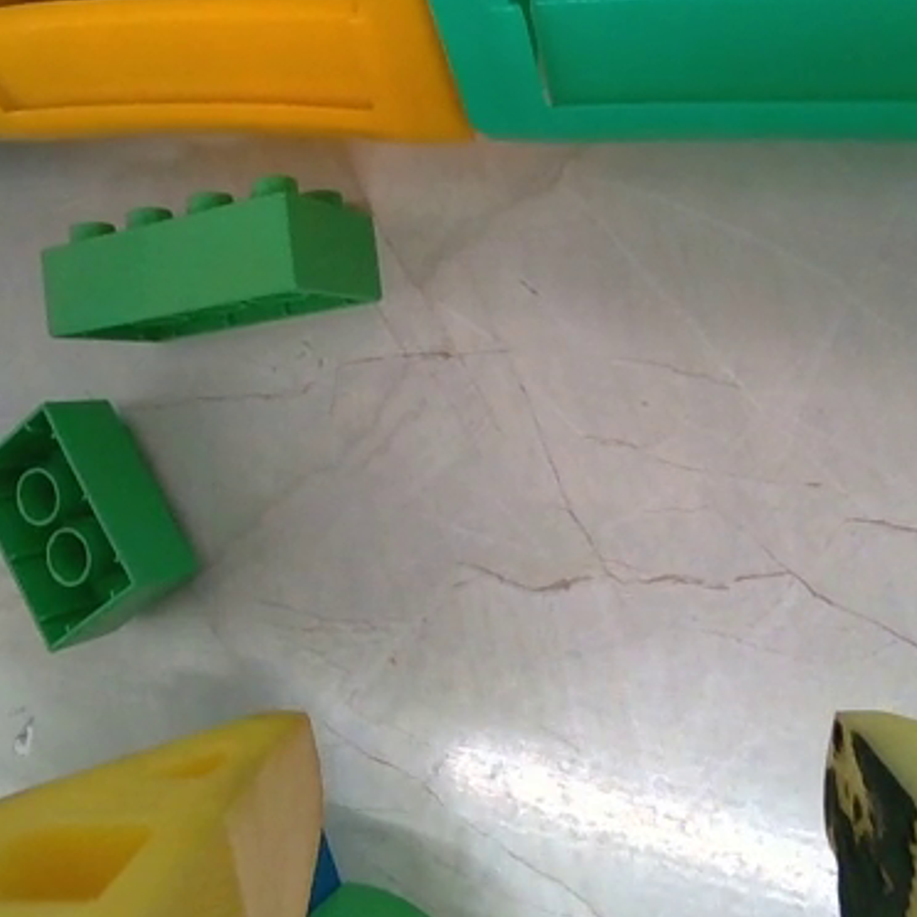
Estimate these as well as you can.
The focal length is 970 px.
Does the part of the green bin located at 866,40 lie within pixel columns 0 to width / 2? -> no
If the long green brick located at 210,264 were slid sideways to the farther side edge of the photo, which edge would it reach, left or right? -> right
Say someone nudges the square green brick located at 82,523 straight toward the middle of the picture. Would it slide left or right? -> right
